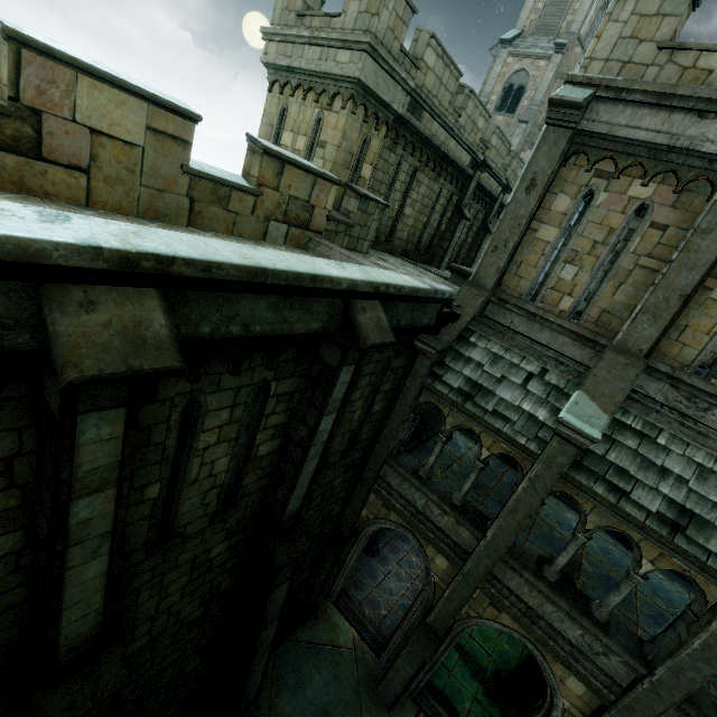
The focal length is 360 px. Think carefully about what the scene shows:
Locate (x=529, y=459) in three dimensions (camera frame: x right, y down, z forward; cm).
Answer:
(348, 207, 730)

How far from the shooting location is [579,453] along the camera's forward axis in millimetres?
6762

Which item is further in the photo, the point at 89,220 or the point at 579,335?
the point at 579,335

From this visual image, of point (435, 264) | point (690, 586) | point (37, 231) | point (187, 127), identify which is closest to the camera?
point (37, 231)

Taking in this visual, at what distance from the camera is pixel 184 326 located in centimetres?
331

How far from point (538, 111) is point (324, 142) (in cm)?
2502

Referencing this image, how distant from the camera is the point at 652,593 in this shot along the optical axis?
9.55 meters

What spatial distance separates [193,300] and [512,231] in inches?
280

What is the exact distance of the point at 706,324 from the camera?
21.0ft

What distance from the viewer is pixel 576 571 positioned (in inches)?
364

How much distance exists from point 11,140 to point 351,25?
26.1 feet

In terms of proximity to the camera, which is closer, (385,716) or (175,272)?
(175,272)

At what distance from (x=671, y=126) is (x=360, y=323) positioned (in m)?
6.63

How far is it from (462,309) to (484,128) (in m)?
9.93

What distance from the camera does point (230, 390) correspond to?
450 centimetres

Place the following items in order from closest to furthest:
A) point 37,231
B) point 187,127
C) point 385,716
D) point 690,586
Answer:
point 37,231 → point 187,127 → point 385,716 → point 690,586

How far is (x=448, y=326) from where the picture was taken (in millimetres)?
8047

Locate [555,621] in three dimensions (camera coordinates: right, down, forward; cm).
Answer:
(396, 529, 721)

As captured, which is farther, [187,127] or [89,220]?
[187,127]

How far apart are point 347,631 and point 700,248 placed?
12.8 m

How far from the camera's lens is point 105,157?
5234 mm

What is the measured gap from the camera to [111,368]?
2.41 metres

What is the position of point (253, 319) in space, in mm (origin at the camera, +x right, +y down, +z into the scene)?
(-1142, -422, 3910)
